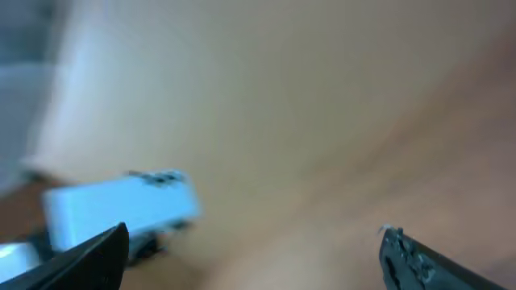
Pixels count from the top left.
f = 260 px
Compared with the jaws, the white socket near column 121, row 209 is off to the left.
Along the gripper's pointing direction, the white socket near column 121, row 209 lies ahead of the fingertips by 17.4 cm.
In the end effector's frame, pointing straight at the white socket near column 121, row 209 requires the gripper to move down.
